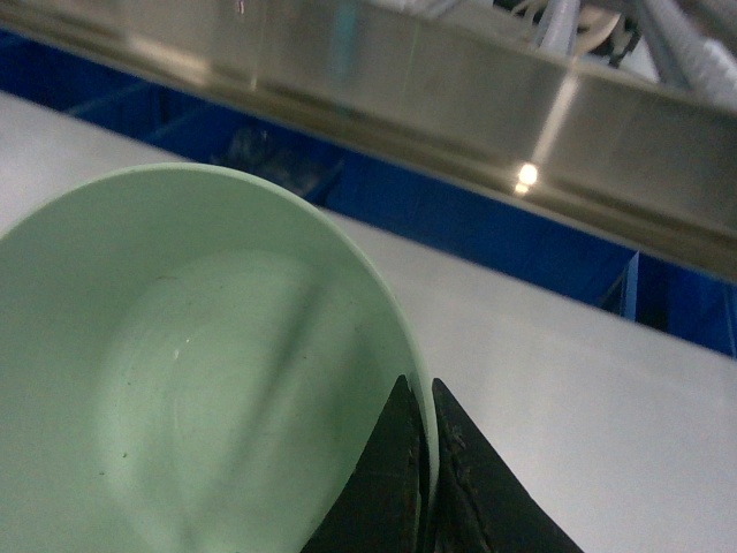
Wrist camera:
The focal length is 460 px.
Query: How far away does the green bowl at column 197, row 369 sit from the point where this was shot? I need it in centimeters. Digits only.
Result: 13.8
Query: How far away does the point at column 583, row 225 sit from the point where this was shot? I need it in centimeters. Digits only.
Result: 35.9
Query: How far away does the point at column 644, row 408 sit from the point where this was shot? I need it in centimeters. Digits only.
Result: 36.6
Query: How far away does the point at column 204, row 492 sit from the point where this was shot? I need it in centimeters. Digits only.
Result: 13.3
Query: How far away does the point at column 177, row 248 sit from the point where this was shot? I need it in centimeters. Digits only.
Result: 12.6
Query: How far away does the point at column 275, row 331 sit from the point where this was shot? I need it in centimeters. Digits only.
Result: 13.2
Query: Using depth, how far is the point at column 204, row 492 from the green bowl at column 197, row 369? I need it in centimeters. Digits only.
Result: 3.5
Query: What's the z-distance of the point at column 175, row 442 from the camera? I need it in centimeters. Digits only.
Result: 13.6
